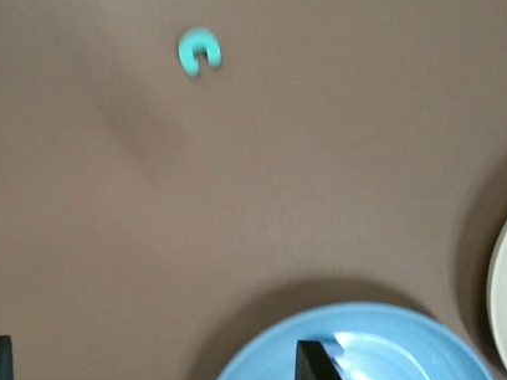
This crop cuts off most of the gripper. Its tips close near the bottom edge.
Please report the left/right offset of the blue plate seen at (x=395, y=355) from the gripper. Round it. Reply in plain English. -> Should be 6 in to the right.
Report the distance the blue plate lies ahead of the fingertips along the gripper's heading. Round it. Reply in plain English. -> Still 6 in.
